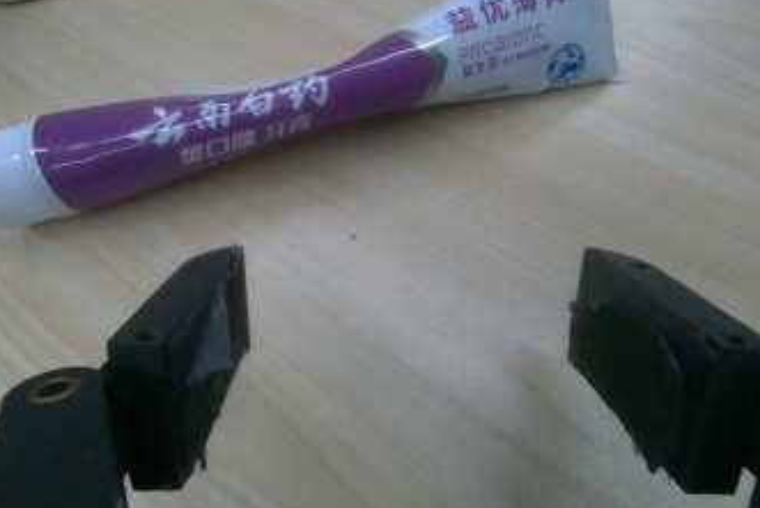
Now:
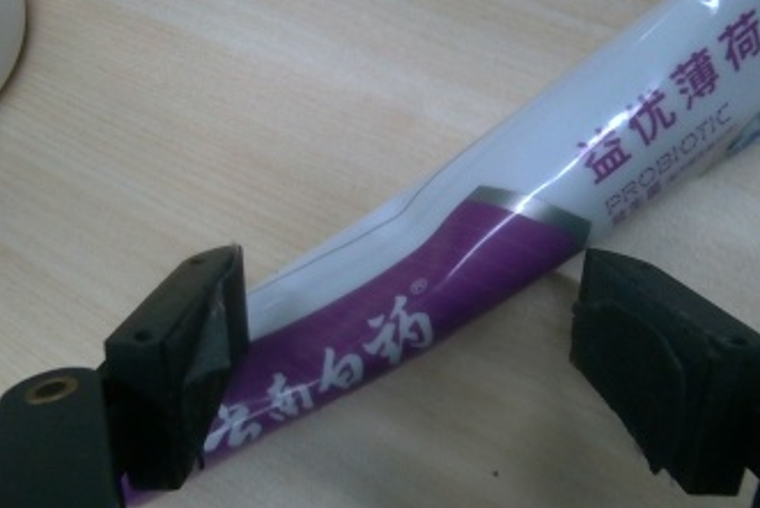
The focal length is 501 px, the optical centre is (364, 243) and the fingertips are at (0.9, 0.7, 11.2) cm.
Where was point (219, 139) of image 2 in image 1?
[211, 30]
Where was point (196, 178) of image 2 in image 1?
[185, 48]
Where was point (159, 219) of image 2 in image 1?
[147, 68]
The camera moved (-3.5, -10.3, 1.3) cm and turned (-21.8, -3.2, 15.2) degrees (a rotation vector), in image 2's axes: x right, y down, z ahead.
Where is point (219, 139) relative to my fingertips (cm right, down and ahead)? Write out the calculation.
Same point in image 1: (211, 30)
Lens distortion: small
With the camera's turn undone = (211, 30) rotated by (21.8, 3.2, -15.2) degrees = (113, -179)
Disparity in y = -179 − 139 = -318 px
Pixels from centre = -179 − 243 = -422 px
Depth = (focal length × move down − pixels from centre × move ahead) ÷ disparity = (501 × (-10.3) − (-422) × 1.3) ÷ (-318) = (-5160.3 − (-548.6)) ÷ (-318) = -4611.7 ÷ (-318) = 14.5 cm
Right of the camera = (x − centre x) × depth ÷ focal length = (219 − 364) × 14.5 ÷ 501 = -4.2 cm
Down from the camera = (y − centre y) × depth ÷ focal length = (139 − 243) × 14.5 ÷ 501 = -3.0 cm
Offset = (right, down, depth) − fingertips = (-4.2, -3.0, 14.5) − (0.9, 0.7, 11.2) = (-5.1, -3.7, 3.3) cm
Is that point where the fingertips would close? no
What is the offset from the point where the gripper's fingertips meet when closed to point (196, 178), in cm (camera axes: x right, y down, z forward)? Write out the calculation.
Same point in image 1: (185, 48)
Lens distortion: small
With the camera's turn undone = (185, 48) rotated by (21.8, 3.2, -15.2) degrees = (94, -143)
Disparity in y = -143 − 178 = -321 px
Pixels from centre = -143 − 243 = -386 px
Depth = (focal length × move down − pixels from centre × move ahead) ÷ disparity = (501 × (-10.3) − (-386) × 1.3) ÷ (-321) = (-5160.3 − (-501.8)) ÷ (-321) = -4658.5 ÷ (-321) = 14.5 cm
Right of the camera = (x − centre x) × depth ÷ focal length = (196 − 364) × 14.5 ÷ 501 = -4.9 cm
Down from the camera = (y − centre y) × depth ÷ focal length = (178 − 243) × 14.5 ÷ 501 = -1.9 cm
Offset = (right, down, depth) − fingertips = (-4.9, -1.9, 14.5) − (0.9, 0.7, 11.2) = (-5.8, -2.6, 3.3) cm
Is that point where the fingertips would close? no
